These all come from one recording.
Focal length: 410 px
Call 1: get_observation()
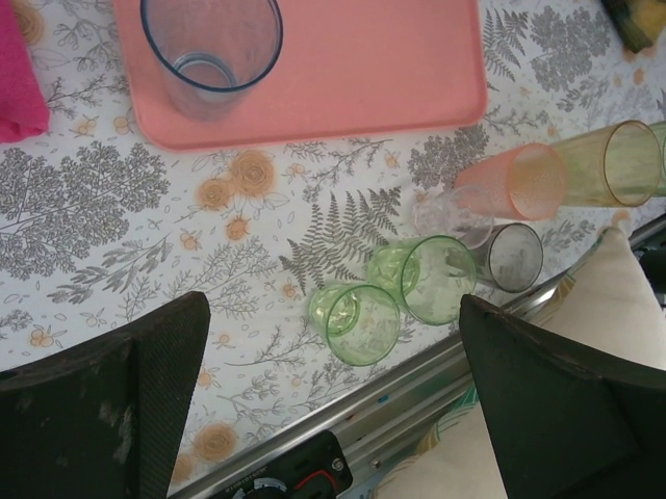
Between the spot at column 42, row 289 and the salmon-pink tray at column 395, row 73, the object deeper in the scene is the salmon-pink tray at column 395, row 73.
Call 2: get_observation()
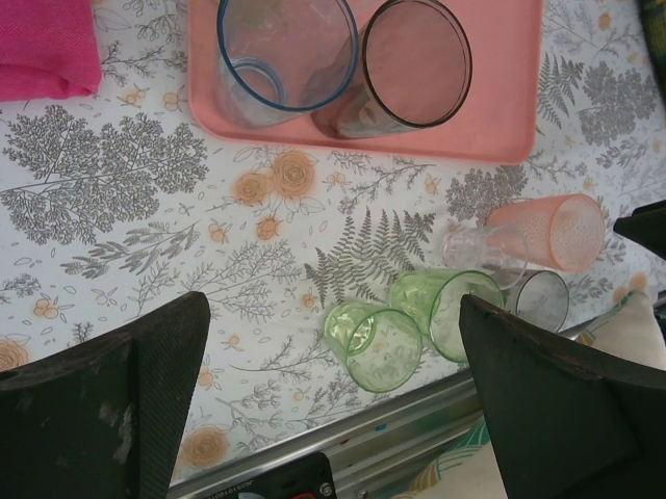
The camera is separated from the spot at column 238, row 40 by 306 millimetres.
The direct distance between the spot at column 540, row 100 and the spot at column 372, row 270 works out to 297 millimetres.
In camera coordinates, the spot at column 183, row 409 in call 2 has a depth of 125 millimetres.
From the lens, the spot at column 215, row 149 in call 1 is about 380 millimetres away.
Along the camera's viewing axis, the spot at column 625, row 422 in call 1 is 64 millimetres out.
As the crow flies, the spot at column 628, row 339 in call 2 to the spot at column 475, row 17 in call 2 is 386 millimetres.
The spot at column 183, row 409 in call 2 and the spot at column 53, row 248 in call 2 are 264 millimetres apart.
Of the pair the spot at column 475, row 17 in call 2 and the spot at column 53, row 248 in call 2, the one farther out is the spot at column 475, row 17 in call 2.
